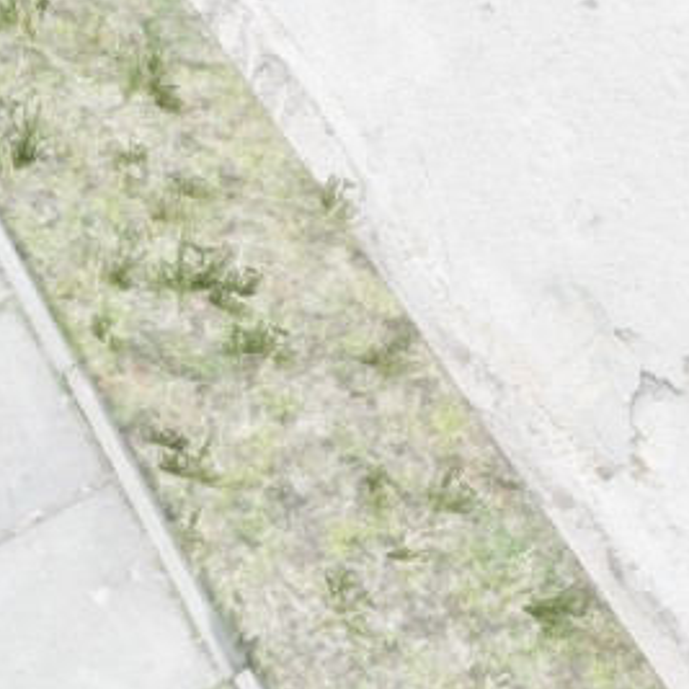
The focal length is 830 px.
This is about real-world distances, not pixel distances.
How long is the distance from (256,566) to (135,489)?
67cm

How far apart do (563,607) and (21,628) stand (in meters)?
2.35

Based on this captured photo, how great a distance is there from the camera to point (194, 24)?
16.4ft

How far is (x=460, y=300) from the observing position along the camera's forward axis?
425 cm

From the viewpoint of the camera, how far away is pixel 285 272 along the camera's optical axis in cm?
454

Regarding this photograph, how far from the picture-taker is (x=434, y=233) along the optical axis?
4.16m

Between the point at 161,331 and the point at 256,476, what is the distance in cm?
86

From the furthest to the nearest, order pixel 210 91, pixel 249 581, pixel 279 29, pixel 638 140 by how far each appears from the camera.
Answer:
pixel 210 91, pixel 279 29, pixel 249 581, pixel 638 140

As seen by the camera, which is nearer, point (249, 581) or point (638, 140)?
point (638, 140)

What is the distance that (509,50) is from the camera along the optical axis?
3.22 metres

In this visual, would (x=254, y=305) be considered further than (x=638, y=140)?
Yes

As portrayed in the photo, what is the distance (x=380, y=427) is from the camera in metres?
4.38

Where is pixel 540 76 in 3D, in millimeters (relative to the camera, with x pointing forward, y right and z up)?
(3156, 779, 1073)

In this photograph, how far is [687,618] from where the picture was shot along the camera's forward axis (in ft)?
13.1

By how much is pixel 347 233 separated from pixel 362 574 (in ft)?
6.10

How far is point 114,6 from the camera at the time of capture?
14.6ft

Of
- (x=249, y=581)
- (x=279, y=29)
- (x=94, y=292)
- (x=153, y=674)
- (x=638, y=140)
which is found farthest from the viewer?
(x=279, y=29)

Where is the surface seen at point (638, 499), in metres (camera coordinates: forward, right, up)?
(3.87, 1.34, -0.68)

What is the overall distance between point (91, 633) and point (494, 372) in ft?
7.25

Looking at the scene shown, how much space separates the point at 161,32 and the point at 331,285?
76.0 inches

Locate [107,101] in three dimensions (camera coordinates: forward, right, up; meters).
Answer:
(4.59, -1.36, 1.41)

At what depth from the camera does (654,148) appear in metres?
2.91

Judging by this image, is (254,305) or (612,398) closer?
(612,398)
